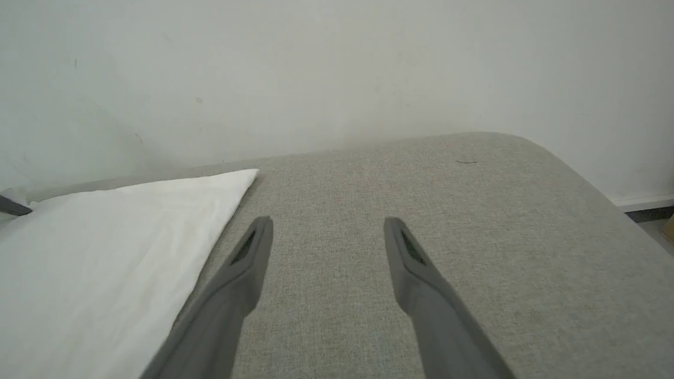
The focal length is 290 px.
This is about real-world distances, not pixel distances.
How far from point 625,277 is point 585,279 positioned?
27 mm

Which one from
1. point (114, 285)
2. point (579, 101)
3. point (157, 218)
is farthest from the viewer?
point (579, 101)

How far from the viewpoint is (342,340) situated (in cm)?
17.0

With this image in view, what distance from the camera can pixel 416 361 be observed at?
0.518 feet

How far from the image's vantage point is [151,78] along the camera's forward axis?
412 millimetres

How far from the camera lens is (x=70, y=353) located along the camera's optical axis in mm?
176

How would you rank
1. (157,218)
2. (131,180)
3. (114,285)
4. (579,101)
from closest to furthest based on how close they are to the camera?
(114,285)
(157,218)
(131,180)
(579,101)

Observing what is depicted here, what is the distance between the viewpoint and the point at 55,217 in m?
0.296

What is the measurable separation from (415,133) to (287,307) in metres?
0.378

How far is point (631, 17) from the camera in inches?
14.75

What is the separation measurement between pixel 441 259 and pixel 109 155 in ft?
1.870

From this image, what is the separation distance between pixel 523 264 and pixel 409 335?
0.313 feet

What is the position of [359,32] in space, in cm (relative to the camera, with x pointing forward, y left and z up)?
(38.4, -3.0, 20.7)

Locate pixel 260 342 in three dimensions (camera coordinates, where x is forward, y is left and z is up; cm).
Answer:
(17.3, 4.6, -9.2)

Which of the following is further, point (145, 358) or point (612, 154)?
point (612, 154)

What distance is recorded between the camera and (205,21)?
0.367 metres

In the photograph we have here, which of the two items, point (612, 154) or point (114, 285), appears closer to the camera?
point (114, 285)

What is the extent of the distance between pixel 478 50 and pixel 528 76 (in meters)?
0.094

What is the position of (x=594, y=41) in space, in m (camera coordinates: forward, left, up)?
(0.395, -0.357, 0.206)

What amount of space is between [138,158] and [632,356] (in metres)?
0.636

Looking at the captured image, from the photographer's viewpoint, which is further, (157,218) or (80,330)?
(157,218)

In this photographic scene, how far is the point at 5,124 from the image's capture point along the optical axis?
0.448 m

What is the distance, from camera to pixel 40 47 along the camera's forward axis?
0.373m
